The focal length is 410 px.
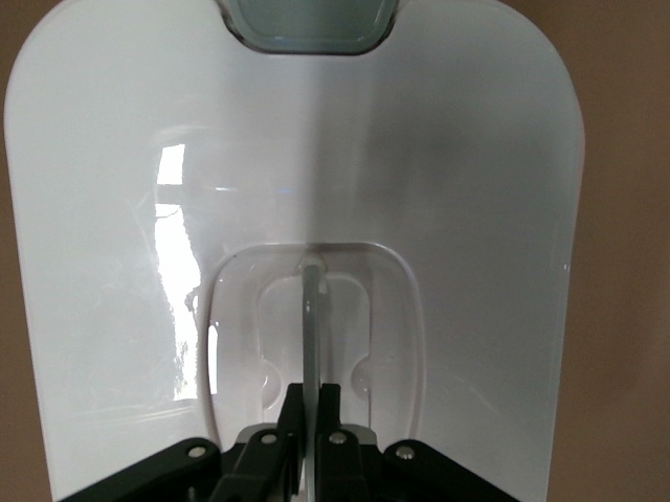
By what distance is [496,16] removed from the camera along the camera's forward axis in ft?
0.668

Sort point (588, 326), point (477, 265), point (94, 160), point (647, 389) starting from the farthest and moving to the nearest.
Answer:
point (647, 389)
point (588, 326)
point (477, 265)
point (94, 160)

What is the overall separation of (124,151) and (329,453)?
0.172 metres

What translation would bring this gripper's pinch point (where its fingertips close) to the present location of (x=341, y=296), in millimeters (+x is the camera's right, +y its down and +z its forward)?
(12, -40, 53)

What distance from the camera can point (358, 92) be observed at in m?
0.202

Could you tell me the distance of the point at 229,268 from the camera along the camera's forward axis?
21.0cm

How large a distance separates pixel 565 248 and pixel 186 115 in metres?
0.219

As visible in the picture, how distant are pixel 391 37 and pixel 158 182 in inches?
5.35

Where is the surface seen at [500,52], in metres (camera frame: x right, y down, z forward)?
(0.084, -0.105, 0.207)

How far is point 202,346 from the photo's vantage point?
214 millimetres

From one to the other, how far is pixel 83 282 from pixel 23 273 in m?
0.027

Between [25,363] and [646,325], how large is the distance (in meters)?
0.468

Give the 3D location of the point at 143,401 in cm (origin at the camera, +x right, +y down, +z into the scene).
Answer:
(-10.3, 7.8, 21.4)

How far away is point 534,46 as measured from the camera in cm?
21.0

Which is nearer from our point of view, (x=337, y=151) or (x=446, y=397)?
(x=337, y=151)

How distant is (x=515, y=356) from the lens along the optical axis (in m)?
0.238

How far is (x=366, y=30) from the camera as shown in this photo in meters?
0.196

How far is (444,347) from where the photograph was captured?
0.755 ft

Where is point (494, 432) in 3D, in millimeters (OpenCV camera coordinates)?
(94, 106, 241)

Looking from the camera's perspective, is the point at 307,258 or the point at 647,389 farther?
the point at 647,389

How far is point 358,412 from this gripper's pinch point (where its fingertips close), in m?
0.068

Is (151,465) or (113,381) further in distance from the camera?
(113,381)

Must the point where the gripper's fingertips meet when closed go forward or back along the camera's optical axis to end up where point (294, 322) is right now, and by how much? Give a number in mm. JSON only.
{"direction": "forward", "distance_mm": 46}

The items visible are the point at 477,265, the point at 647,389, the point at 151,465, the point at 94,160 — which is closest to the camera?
the point at 151,465

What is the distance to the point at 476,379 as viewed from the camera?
235 mm

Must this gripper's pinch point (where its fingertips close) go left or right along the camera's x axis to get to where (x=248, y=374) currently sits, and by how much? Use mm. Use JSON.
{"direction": "left", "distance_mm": 37}

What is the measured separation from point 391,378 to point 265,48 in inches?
7.24
